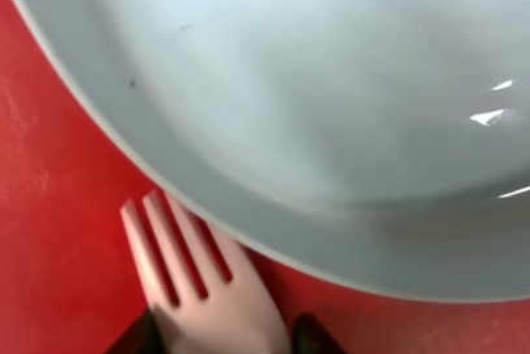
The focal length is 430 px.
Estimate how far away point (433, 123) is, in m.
0.099
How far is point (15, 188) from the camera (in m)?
0.090
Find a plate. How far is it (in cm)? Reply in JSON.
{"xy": [376, 101], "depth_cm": 9.6}
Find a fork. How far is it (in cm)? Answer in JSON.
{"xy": [221, 329], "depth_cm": 8.6}
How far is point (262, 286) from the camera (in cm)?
9.0
